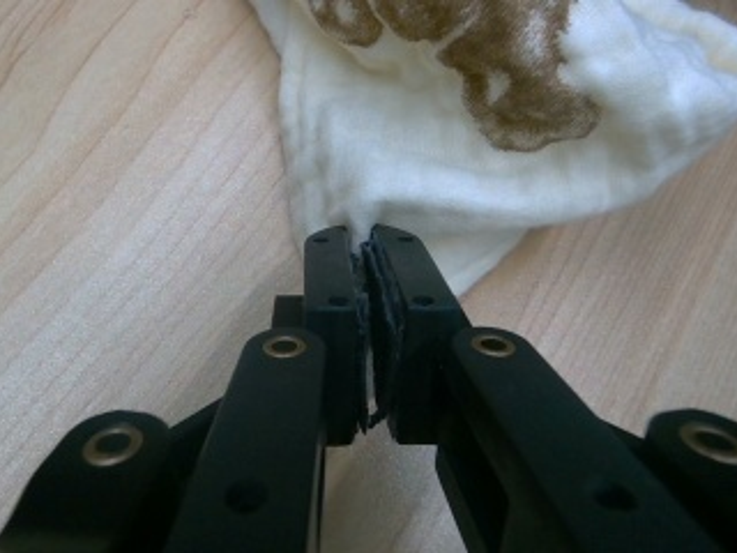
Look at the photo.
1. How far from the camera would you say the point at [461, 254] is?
Maybe 4.3 inches.
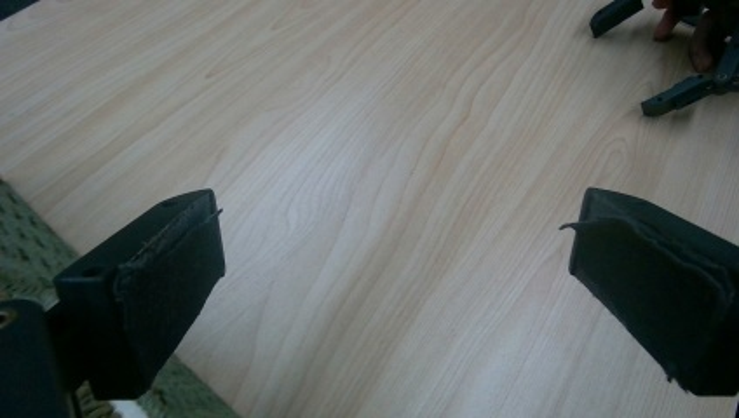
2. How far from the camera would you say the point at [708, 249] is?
Maybe 2.5 inches.
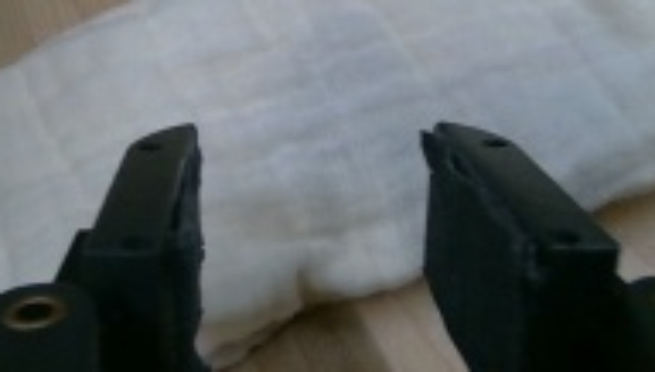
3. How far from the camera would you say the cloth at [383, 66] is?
Maybe 5.4 inches.
